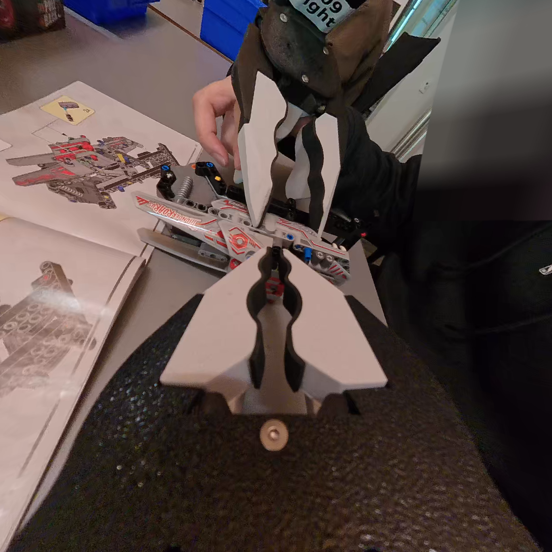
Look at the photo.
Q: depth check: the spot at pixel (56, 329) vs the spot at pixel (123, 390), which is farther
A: The spot at pixel (56, 329) is further.
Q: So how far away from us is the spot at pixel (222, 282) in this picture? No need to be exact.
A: The spot at pixel (222, 282) sits about 11 centimeters away.
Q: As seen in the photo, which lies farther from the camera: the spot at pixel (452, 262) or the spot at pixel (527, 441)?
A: It's the spot at pixel (452, 262).
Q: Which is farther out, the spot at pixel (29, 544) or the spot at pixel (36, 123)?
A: The spot at pixel (36, 123) sits farther back.
